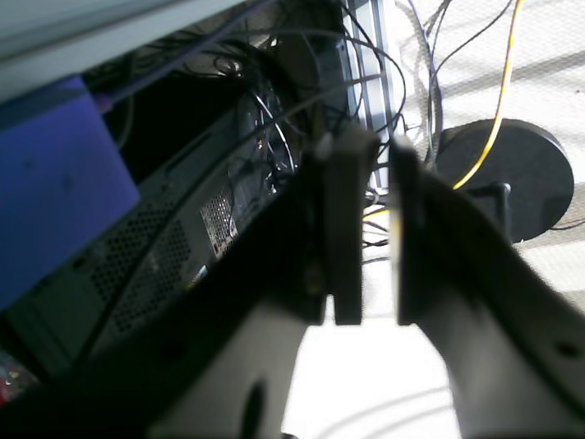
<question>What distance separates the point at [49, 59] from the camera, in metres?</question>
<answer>About 0.16m</answer>
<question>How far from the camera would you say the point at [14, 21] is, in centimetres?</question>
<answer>About 15cm</answer>
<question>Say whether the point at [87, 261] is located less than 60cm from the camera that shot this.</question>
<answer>Yes</answer>
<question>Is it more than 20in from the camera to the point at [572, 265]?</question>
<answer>Yes</answer>
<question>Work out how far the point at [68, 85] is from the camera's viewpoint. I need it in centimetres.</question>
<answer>About 16cm</answer>
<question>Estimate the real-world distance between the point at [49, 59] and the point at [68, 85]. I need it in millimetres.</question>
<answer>About 11mm</answer>
